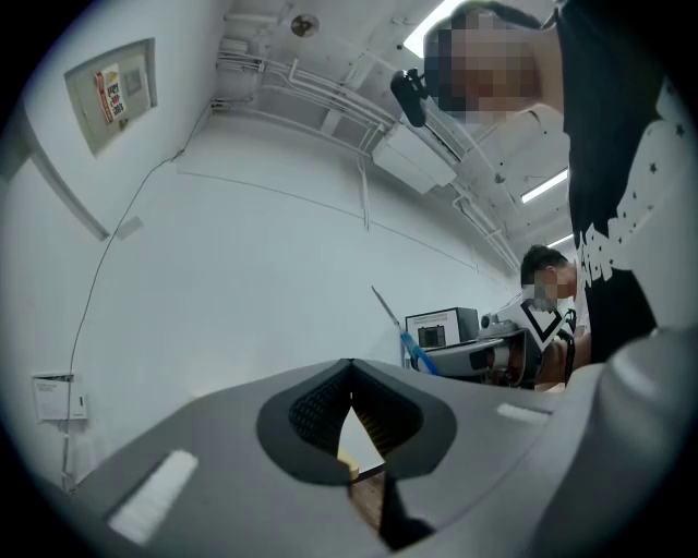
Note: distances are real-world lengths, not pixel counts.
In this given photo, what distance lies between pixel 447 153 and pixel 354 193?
1.202 metres

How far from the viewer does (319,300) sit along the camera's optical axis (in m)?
1.038

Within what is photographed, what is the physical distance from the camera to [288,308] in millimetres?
930

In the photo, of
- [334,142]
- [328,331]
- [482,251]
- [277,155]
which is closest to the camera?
[328,331]

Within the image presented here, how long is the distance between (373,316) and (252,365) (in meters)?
0.843

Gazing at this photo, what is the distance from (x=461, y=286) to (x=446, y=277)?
0.407m

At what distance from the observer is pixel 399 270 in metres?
1.485

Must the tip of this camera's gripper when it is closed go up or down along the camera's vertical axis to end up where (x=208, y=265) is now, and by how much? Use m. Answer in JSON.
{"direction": "up", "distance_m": 0.124}

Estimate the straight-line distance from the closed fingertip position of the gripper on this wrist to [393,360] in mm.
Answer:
1229

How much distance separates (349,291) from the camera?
116.2 centimetres

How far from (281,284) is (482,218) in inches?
116.12

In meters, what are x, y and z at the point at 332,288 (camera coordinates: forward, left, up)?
(1.107, 0.119, -0.073)

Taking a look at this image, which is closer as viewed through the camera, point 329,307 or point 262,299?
point 262,299

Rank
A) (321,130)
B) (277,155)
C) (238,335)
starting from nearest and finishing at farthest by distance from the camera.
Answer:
(238,335), (277,155), (321,130)

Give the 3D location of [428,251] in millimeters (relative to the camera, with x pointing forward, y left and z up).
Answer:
(1846, -936, 316)

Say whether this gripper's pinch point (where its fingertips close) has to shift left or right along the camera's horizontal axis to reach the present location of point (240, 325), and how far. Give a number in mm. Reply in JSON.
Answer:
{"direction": "left", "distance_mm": 594}

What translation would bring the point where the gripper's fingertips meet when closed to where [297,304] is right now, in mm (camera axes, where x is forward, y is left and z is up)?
(852, 325, -110)

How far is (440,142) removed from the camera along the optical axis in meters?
1.337

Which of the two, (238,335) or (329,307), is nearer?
(238,335)

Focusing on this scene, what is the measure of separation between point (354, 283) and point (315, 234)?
1.526 feet

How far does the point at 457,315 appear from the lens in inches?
33.97

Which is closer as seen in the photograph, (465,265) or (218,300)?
(218,300)

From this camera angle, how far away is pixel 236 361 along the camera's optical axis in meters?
0.701

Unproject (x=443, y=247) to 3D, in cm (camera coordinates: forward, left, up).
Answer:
(207.8, -129.2, 41.0)

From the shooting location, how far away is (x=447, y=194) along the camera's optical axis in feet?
7.744

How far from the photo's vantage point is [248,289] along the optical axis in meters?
0.853

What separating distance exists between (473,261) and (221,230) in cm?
348.3
